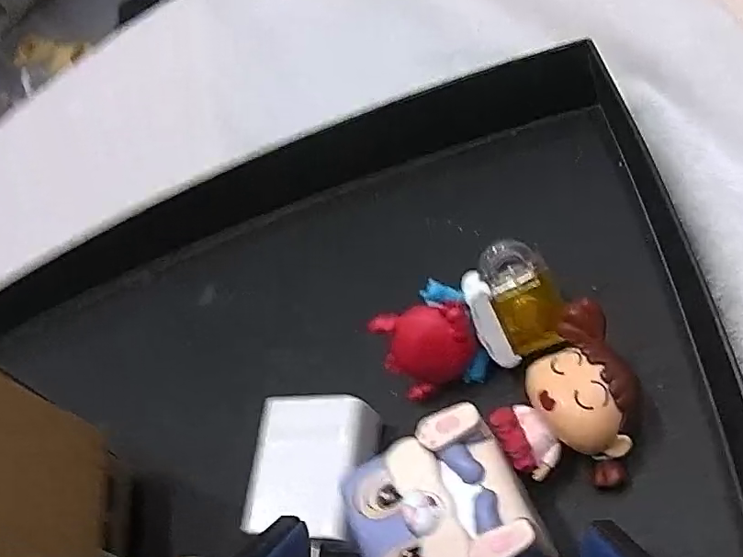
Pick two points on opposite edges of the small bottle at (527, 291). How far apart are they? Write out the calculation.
Real size ≈ 2.0 cm
Edge pixels: (492, 306), (553, 281)
Size in the image = √((553 - 492)² + (306 - 281)²) = 66 px
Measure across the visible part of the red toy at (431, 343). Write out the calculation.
Real size ≈ 3.0 cm
Edge pixels: (384, 364), (472, 326)
Size in the image = √((472 - 384)² + (364 - 326)²) = 96 px
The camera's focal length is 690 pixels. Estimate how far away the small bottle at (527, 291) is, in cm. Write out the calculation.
Distance = focal length × real size / size in the image = 690 × 2.0 / 66 = 20.9 cm
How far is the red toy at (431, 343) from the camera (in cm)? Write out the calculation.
Distance = focal length × real size / size in the image = 690 × 3.0 / 96 = 21.6 cm
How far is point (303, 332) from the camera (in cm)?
25.4
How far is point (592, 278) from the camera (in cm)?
22.4
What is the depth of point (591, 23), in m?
0.287
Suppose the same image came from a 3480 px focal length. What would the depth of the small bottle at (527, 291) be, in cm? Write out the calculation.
Distance = focal length × real size / size in the image = 3480 × 2.0 / 66 = 105.5 cm
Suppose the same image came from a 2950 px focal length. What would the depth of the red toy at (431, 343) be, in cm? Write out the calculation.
Distance = focal length × real size / size in the image = 2950 × 3.0 / 96 = 92.2 cm
